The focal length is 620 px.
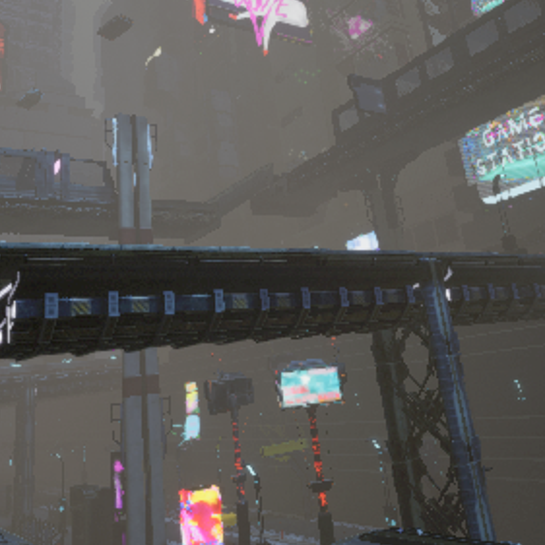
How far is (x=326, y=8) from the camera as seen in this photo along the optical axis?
6777 centimetres

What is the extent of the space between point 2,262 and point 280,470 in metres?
38.8

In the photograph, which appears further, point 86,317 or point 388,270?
point 388,270

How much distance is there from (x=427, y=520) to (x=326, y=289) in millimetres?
7698

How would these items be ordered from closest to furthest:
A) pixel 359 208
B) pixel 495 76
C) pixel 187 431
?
pixel 495 76, pixel 187 431, pixel 359 208

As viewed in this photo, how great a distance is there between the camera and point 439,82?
120ft

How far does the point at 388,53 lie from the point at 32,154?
38076 mm

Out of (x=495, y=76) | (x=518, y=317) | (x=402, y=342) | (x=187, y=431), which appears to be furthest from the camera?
(x=187, y=431)

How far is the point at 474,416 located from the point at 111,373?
40.1 m

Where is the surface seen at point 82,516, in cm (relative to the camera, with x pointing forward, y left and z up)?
(4684, 1301, -1612)

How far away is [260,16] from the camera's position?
6612 centimetres

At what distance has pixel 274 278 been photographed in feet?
54.5

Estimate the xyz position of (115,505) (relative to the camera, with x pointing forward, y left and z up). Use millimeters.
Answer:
(41040, 9454, -13495)

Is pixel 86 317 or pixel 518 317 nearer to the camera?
pixel 86 317

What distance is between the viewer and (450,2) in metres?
46.1

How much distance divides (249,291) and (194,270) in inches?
83.4

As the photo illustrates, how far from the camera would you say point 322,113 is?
225 feet

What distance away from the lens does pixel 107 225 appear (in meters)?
42.6

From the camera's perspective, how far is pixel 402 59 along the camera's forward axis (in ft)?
197

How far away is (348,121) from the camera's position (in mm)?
65526

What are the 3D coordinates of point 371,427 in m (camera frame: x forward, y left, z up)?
(41.37, -6.21, -9.25)

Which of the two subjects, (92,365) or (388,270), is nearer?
(388,270)

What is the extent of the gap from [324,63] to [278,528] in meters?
47.1
